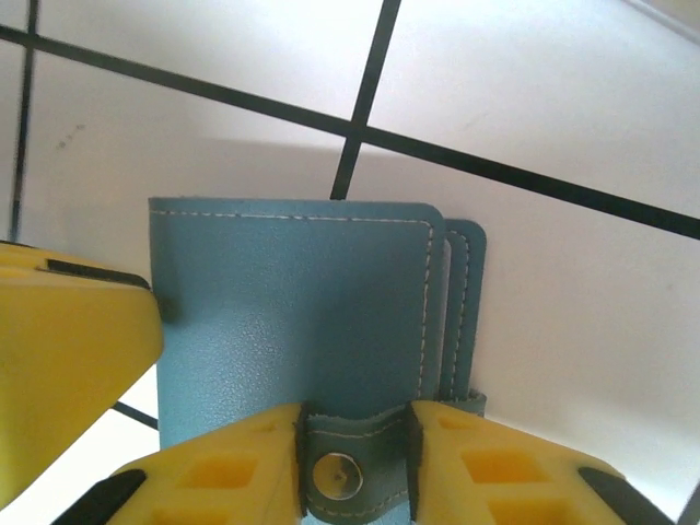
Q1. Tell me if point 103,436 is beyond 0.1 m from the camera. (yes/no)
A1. yes

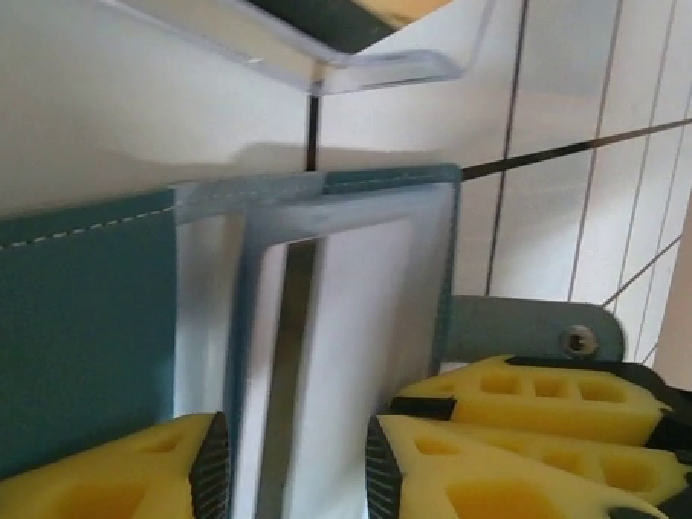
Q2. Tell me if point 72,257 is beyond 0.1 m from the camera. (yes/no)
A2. no

